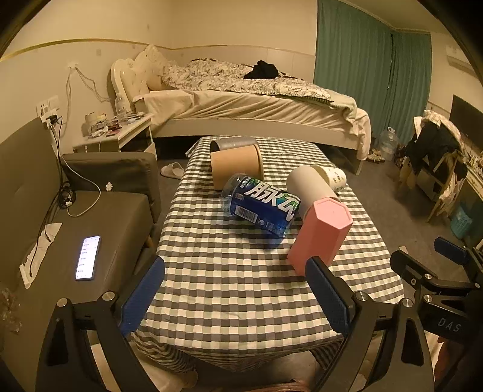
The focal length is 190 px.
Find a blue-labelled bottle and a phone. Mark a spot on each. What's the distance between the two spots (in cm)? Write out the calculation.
Blue-labelled bottle: pixel (267, 206), depth ~ 24.7 cm
Phone: pixel (84, 273), depth ~ 38.2 cm
Offset across the image ~ 51.8 cm
Depth offset = 38.2 - 24.7 = 13.5 cm
Total distance = sqrt(offset across the image**2 + depth offset**2) = sqrt(51.8**2 + 13.5**2) = 53.5 cm
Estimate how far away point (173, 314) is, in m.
0.183
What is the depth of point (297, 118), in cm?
122.3
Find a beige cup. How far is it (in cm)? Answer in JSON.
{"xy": [334, 176], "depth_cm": 31.9}
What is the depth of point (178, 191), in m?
0.358
